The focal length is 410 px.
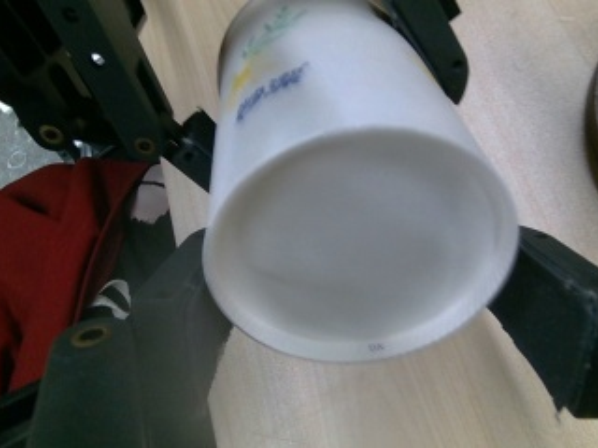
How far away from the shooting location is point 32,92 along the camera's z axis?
97 millimetres

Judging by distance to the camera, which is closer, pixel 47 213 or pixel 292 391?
pixel 292 391

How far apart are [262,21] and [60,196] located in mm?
285

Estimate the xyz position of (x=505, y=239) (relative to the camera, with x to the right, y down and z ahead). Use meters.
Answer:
(0.034, 0.003, 0.064)

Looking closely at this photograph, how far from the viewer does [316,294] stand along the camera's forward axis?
8.1 cm

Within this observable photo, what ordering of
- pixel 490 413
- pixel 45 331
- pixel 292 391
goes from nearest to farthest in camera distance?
pixel 490 413 → pixel 292 391 → pixel 45 331

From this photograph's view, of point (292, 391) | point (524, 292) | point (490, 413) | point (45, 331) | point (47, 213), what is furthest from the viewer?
point (47, 213)

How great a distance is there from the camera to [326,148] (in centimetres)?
5.5

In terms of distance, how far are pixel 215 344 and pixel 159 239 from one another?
0.24 metres

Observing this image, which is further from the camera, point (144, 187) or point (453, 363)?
point (144, 187)

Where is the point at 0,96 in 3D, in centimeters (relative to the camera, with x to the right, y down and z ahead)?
(-6.8, -2.9, 9.7)

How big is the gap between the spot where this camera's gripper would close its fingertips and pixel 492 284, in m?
0.05

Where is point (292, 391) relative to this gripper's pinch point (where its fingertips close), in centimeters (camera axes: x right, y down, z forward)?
(-1.9, 6.1, 5.1)

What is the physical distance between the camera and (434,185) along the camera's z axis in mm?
59

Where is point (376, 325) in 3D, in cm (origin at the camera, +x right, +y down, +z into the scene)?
(1.7, 2.2, 8.5)

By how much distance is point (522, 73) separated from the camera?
0.494 ft

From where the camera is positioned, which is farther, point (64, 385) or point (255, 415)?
point (255, 415)

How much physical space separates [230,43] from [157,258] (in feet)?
0.76

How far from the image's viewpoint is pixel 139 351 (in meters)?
0.06

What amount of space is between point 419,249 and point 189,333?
0.136ft

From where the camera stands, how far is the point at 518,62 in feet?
0.50

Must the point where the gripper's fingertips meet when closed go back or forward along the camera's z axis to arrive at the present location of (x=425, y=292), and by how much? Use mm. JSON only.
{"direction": "back", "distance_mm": 30}

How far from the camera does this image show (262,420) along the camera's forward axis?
0.17 metres

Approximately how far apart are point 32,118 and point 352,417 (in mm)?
138

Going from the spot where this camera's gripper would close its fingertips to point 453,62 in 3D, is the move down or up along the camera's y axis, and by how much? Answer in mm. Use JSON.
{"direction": "up", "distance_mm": 49}

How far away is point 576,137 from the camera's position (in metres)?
0.14

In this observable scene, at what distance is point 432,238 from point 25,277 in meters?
0.28
